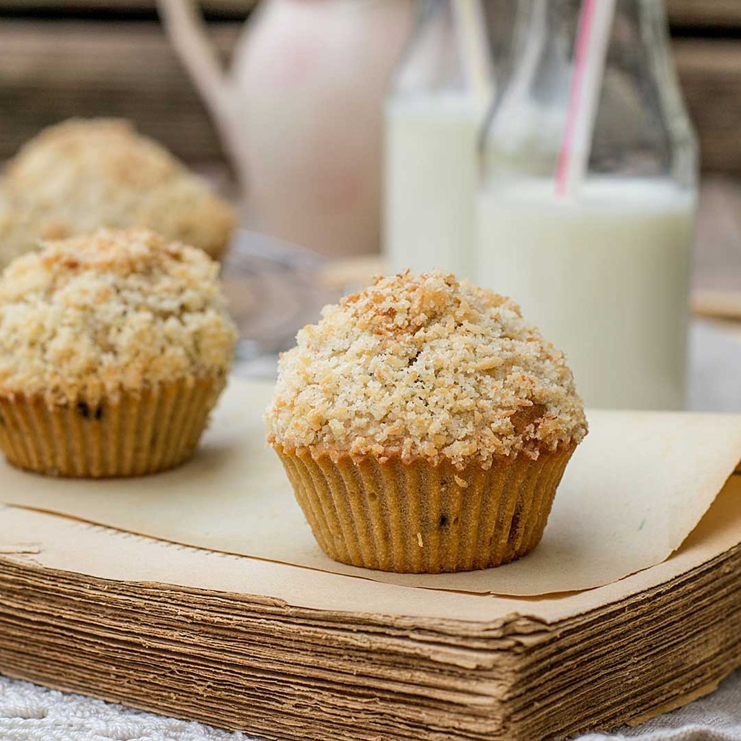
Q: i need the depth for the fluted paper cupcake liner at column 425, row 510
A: 17.8 inches.
